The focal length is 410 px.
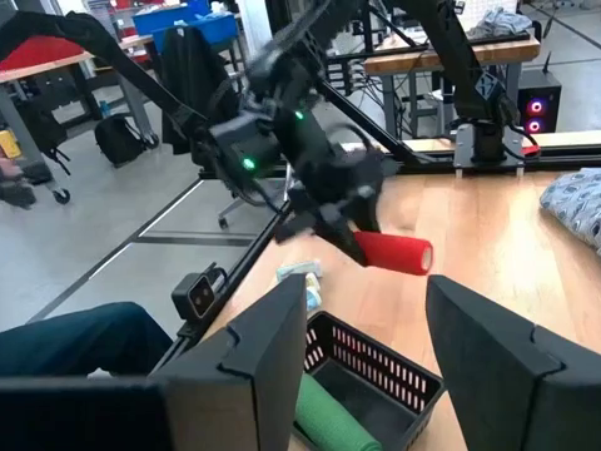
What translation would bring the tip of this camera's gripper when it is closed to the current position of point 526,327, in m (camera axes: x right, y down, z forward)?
(0.022, 0.001, -0.037)

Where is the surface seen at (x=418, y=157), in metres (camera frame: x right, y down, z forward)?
(0.233, -0.134, 0.780)

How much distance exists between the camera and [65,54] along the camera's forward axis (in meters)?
3.210

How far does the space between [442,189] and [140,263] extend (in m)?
1.982

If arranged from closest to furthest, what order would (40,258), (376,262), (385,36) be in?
(376,262)
(385,36)
(40,258)

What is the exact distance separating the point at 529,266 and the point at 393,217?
8.96 inches

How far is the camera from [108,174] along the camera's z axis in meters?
3.772

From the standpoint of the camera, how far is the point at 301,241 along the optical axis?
0.665 meters

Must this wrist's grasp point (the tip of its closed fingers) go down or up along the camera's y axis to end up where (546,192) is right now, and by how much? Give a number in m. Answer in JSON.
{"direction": "up", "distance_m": 0.069}

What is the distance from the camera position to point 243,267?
0.623 metres

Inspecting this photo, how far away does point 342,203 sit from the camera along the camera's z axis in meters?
0.485

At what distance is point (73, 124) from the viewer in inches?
142.94

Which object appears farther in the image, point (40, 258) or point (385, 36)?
point (40, 258)

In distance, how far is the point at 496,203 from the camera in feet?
2.115

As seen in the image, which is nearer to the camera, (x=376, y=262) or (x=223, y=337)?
(x=223, y=337)

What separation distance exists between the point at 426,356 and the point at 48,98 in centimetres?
381.3

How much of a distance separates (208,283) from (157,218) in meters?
2.409

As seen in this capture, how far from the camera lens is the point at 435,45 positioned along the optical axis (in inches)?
23.74

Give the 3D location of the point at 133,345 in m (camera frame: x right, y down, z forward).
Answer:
(-0.436, 0.314, 1.108)

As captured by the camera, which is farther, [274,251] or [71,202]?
[71,202]

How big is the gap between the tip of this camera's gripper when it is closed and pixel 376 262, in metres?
0.386

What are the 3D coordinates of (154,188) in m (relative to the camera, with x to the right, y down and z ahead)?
(-1.122, -0.288, 3.257)

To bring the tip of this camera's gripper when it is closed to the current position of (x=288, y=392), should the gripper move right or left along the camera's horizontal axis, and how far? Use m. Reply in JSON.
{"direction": "left", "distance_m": 0.022}

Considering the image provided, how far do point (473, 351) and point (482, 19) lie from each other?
228.6 cm

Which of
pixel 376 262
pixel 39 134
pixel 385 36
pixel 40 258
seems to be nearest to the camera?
pixel 376 262

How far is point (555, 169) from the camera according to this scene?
0.697 meters

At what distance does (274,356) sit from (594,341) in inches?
17.54
